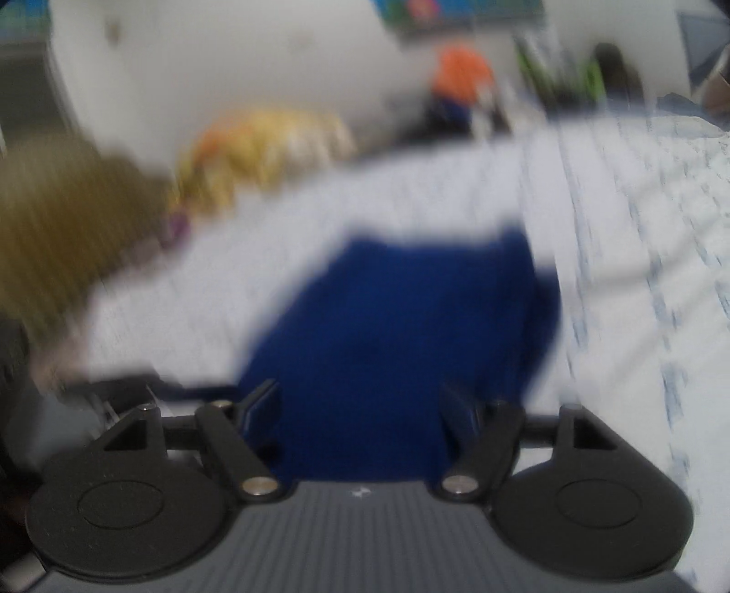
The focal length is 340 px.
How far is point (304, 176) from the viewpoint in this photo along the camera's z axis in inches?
32.58

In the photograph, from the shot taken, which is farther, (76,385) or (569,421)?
(76,385)

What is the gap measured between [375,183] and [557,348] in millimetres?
485

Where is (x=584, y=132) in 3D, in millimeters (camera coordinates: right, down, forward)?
(418, -327, 475)

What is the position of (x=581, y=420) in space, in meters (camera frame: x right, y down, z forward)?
(0.059, 0.031, 0.074)

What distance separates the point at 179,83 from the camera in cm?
169.9

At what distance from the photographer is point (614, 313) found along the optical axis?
18.9 centimetres

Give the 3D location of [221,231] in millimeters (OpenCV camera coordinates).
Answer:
(-319, -170, 717)

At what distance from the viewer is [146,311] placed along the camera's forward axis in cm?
52.8

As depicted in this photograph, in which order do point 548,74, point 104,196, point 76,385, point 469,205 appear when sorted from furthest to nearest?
1. point 548,74
2. point 104,196
3. point 469,205
4. point 76,385

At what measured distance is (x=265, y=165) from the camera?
0.860 m

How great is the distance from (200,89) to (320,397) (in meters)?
2.411

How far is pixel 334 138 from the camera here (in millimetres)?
826

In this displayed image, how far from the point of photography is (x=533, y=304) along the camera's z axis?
194mm

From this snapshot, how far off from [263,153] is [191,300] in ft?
1.994

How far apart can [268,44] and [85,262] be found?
66.76 inches

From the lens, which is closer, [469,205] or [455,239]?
[455,239]

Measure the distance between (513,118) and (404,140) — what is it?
0.271 metres

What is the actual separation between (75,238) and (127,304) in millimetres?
887

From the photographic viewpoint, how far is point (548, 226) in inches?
11.75

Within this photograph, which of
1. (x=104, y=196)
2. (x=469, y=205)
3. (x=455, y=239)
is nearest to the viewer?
(x=455, y=239)

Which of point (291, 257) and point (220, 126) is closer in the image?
point (291, 257)

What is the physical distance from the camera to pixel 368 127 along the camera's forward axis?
3.098 feet
